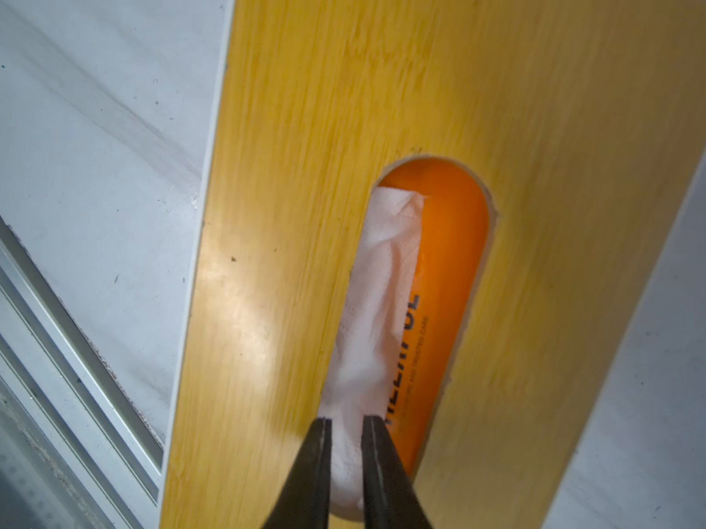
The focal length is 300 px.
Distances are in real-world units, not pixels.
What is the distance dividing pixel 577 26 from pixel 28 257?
29.6cm

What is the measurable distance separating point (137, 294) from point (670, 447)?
14.24 inches

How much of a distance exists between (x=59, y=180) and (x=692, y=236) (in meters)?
0.38

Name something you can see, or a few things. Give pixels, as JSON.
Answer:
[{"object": "orange tissue pack", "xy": [453, 256]}, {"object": "tissue paper", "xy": [374, 298]}]

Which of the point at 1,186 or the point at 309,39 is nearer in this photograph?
the point at 309,39

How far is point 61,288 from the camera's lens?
189 millimetres

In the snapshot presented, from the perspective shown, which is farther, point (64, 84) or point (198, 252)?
point (64, 84)

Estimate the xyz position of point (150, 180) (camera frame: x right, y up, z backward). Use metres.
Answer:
(-0.122, 0.047, -0.176)

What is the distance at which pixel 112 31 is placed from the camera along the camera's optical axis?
163 mm

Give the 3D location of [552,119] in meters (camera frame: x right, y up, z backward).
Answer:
(0.057, 0.038, -0.085)

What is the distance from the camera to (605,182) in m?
0.09

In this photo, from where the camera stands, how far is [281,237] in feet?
0.30

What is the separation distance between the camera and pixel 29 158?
175mm

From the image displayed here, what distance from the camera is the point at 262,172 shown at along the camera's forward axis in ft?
0.29

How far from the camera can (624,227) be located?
0.296ft

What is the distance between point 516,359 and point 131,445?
25.6 centimetres

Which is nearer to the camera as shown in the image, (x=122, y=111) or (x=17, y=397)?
(x=122, y=111)

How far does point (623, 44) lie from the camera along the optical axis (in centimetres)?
8.2
